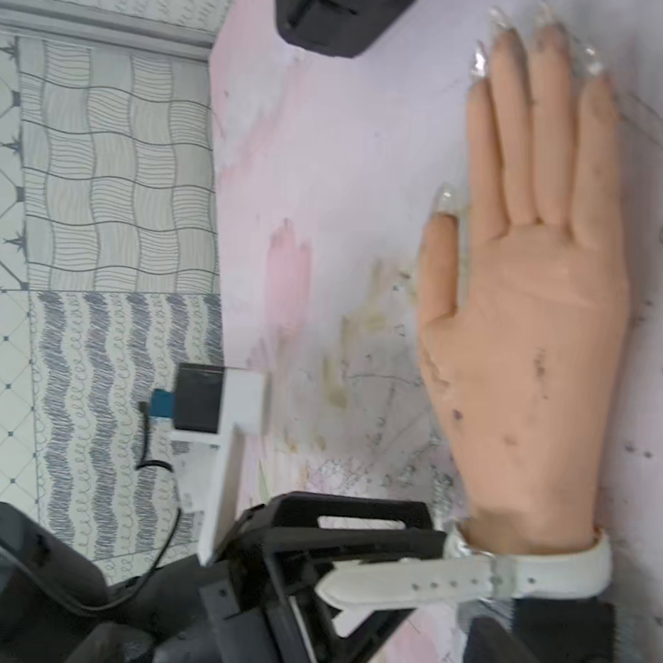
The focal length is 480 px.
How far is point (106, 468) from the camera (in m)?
0.675
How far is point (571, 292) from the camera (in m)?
0.161
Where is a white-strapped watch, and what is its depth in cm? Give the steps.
Location: (473, 575)
Endpoints: (323, 576), (611, 559)
Span in pixels = sqrt((611 - 323)**2 + (576 - 559)**2) = 289 px
Actual span ~ 10.0 cm
Distance from the camera = focal length * actual span / span in pixels = 480 * 10.0 / 289 = 16.6 cm
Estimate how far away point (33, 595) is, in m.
0.183
